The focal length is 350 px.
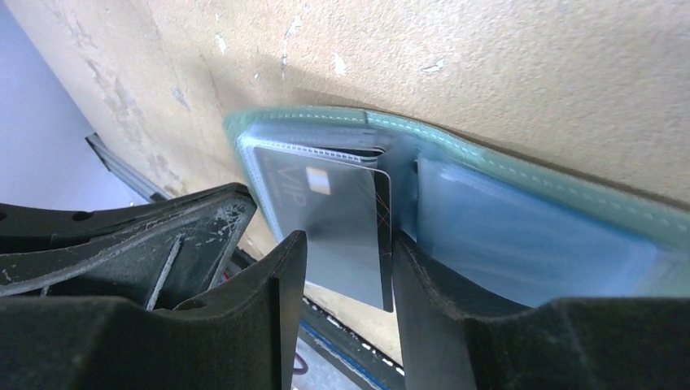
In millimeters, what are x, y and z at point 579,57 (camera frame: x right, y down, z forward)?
(49, -31, 75)

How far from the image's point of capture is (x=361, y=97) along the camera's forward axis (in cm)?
12.4

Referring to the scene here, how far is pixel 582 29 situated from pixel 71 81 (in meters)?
0.50

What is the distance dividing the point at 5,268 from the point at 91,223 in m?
0.03

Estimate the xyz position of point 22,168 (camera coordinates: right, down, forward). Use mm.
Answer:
(-472, -46, 500)

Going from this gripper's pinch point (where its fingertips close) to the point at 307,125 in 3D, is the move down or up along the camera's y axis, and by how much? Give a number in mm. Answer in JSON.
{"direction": "up", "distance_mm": 43}

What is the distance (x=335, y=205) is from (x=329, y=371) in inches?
13.70

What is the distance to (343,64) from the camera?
0.395 feet

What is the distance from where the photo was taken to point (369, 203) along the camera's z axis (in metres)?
0.12

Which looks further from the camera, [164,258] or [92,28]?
[92,28]

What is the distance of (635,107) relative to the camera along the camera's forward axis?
74mm

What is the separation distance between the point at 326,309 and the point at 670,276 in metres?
0.25

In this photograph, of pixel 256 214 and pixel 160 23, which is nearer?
pixel 160 23

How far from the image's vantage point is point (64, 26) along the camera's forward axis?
0.29m

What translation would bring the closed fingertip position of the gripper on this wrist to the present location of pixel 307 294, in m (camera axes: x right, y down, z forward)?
(-0.037, 0.067, 0.162)

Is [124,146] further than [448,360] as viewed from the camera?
Yes

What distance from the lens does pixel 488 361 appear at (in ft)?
0.17

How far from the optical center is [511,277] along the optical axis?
11.3 centimetres

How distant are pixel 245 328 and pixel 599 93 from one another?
88 mm

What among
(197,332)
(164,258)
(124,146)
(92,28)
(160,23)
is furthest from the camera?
(124,146)

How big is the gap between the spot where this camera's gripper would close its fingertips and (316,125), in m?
0.05

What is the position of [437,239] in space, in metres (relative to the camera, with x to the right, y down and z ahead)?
(0.030, 0.013, 0.123)

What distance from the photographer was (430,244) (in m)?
0.13

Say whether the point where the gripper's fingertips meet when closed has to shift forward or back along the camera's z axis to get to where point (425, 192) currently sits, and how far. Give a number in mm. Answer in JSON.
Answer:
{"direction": "back", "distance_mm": 35}

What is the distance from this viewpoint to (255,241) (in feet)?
1.05

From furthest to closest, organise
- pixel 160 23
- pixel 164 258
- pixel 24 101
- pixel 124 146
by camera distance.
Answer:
1. pixel 24 101
2. pixel 124 146
3. pixel 160 23
4. pixel 164 258

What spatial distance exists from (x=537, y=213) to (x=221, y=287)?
8.5cm
